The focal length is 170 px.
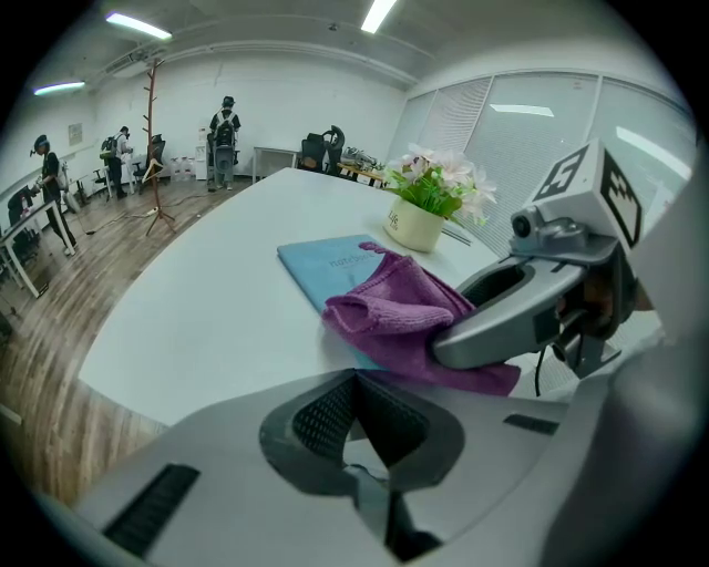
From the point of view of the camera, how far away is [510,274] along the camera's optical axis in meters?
0.10

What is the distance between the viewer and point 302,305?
0.469 ft

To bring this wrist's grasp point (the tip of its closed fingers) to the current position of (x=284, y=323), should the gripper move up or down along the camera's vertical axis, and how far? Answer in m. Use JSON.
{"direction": "up", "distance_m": 0.022}

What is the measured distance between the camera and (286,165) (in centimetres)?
284.8

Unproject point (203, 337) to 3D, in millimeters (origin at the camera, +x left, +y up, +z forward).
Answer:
(109, -38, 93)

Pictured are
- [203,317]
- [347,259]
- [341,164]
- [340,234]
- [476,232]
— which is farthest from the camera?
[341,164]

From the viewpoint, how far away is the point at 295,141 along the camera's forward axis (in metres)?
2.60

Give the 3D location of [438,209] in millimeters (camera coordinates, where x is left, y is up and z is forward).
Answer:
(-153, 137, 273)

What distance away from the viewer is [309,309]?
5.57 inches

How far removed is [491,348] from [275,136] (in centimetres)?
416.5

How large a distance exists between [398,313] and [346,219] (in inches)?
11.59

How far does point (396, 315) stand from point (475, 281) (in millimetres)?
92

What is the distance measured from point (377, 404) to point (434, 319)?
0.06m

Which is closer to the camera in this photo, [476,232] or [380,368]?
[380,368]

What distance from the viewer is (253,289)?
0.14m

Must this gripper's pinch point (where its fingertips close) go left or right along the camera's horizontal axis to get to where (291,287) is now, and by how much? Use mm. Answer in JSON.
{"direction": "left", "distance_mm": 68}

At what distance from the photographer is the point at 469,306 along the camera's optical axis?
98 millimetres

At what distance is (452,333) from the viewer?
8.6cm

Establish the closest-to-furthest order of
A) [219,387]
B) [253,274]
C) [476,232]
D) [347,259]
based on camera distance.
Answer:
[219,387] → [253,274] → [347,259] → [476,232]

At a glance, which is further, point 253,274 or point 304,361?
point 253,274

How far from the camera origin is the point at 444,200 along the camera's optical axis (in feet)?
0.81

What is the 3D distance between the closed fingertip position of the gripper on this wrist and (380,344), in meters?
0.02

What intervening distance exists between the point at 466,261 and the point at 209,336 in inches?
19.62

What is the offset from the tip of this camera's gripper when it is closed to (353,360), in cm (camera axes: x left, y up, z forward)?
(0.8, -0.3, 0.7)

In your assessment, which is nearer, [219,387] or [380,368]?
[219,387]

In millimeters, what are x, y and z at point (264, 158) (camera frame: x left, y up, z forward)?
(1836, 2570, 2688)

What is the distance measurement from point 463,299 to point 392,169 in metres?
0.26
